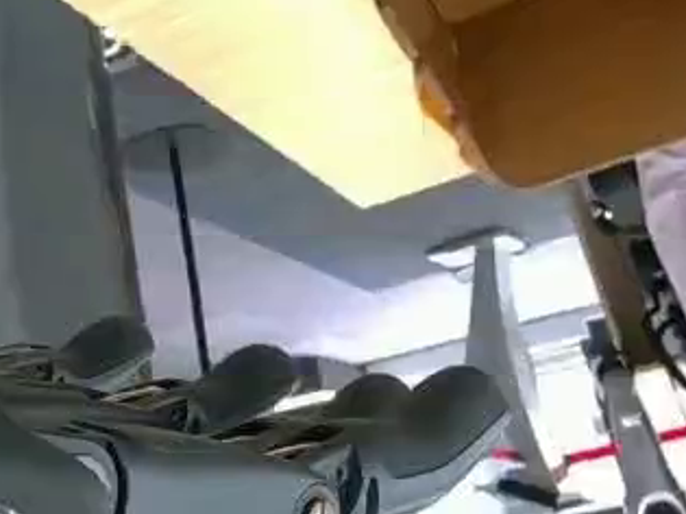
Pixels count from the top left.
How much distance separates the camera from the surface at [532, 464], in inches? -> 119.8
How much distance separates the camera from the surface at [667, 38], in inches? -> 11.0
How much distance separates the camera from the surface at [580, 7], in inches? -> 11.5
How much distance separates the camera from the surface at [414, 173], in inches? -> 26.7
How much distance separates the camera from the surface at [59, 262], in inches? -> 45.3
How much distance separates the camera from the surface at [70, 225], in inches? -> 46.8
